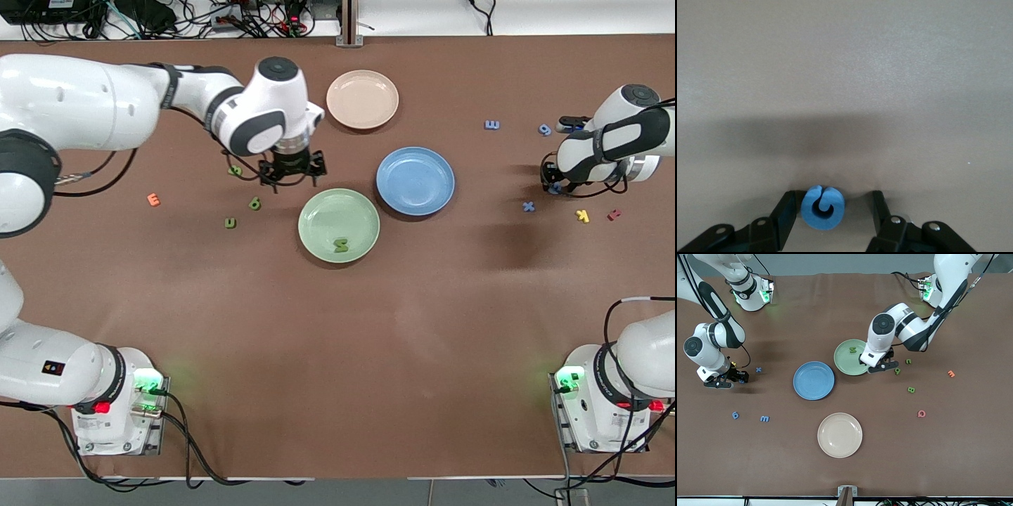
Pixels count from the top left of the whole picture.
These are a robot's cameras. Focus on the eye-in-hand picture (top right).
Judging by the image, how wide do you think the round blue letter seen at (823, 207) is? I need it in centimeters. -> Around 3.1 centimeters.
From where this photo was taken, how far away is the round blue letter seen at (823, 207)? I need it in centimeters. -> Around 14.4 centimeters.
